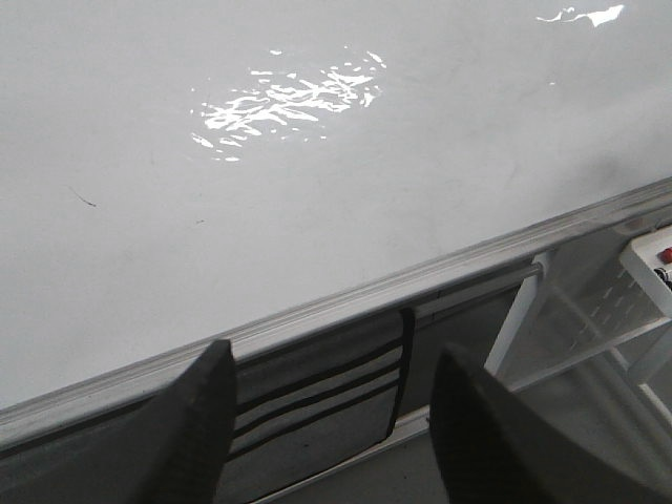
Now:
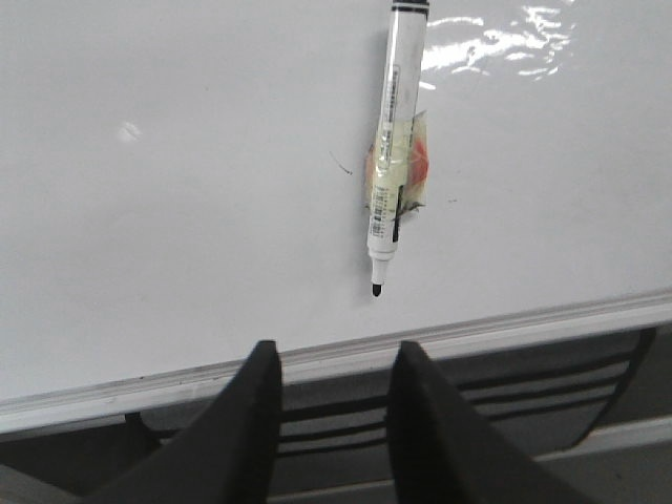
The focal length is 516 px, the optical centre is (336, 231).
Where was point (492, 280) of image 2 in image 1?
[249, 288]
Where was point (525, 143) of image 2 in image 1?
[255, 165]
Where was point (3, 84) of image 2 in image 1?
out of view
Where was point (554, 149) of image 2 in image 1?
[280, 169]
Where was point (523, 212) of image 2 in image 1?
[264, 225]
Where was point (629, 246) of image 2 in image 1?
[355, 243]
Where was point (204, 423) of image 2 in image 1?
on the gripper
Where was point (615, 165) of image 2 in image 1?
[331, 178]
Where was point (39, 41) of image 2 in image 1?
out of view
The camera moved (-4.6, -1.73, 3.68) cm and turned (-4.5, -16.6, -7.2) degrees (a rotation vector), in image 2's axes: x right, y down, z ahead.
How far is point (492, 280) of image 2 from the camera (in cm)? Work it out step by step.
Match in image 1: (249, 288)
Lens distortion: small
Corrected for the turn = (249, 288) rotated by (4.5, 16.6, 7.2) degrees = (396, 245)
Disparity in x = 396 - 492 = -96 px
Pixels from centre = 396 - 336 = 60 px
Depth = (focal length * move right - pixels from centre * move ahead) / disparity = (516 * (-4.6) - 60 * 3.68) / (-96) = (-2373.6 - 220.8) / (-96) = -2594.4 / (-96) = 27.0 cm
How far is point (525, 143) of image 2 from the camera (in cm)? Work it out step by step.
Match in image 1: (255, 165)
Lens distortion: small
Corrected for the turn = (255, 165) rotated by (4.5, 16.6, 7.2) degrees = (417, 123)
Disparity in x = 417 - 525 = -108 px
Pixels from centre = 417 - 336 = 81 px
Depth = (focal length * move right - pixels from centre * move ahead) / disparity = (516 * (-4.6) - 81 * 3.68) / (-108) = (-2373.6 - 298.08) / (-108) = -2671.68 / (-108) = 24.7 cm
